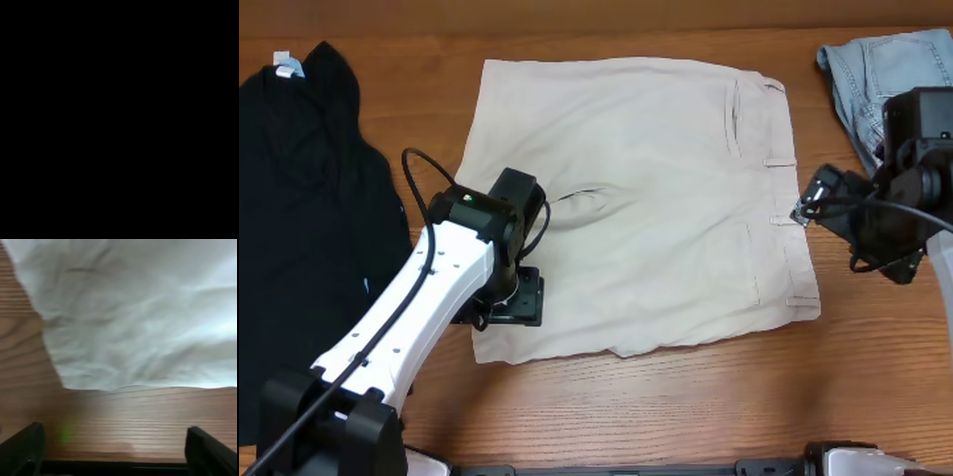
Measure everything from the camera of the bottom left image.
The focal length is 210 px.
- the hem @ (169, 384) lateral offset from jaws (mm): right: 50
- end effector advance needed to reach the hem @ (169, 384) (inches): 3.9
